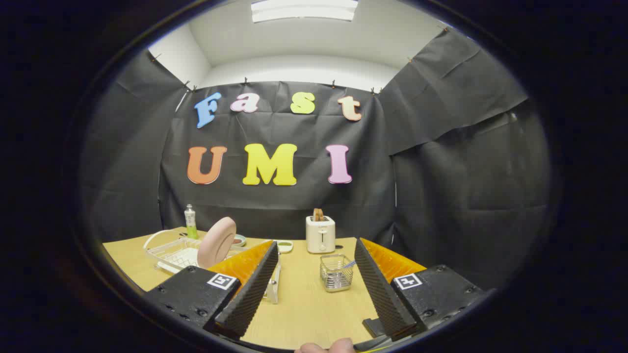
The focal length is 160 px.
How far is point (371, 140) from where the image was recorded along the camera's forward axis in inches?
44.43

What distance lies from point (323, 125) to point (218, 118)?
0.82 metres

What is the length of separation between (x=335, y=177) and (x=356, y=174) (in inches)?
6.06

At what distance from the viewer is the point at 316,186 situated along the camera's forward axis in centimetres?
102.0

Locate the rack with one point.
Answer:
(171, 254)

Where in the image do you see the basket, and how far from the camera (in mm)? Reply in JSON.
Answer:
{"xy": [336, 272], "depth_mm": 323}

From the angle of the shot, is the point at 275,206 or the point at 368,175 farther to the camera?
the point at 368,175

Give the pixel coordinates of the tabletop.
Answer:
(304, 314)

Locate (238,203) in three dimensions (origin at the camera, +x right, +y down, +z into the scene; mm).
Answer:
(-507, 167, 897)

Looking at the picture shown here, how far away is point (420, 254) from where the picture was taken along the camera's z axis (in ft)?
2.28

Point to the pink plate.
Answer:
(217, 242)

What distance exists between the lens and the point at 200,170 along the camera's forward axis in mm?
860

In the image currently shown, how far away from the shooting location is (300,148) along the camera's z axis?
1.05m

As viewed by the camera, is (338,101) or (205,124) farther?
(338,101)

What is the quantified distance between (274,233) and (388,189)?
84.8 centimetres

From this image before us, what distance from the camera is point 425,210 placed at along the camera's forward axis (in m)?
0.74

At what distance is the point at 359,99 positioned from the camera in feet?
3.92

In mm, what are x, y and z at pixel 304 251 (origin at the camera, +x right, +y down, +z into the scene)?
(-60, 359, 628)

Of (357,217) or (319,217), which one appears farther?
(357,217)

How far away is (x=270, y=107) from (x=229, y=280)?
1.24m

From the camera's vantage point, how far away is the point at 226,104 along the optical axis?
0.96 meters
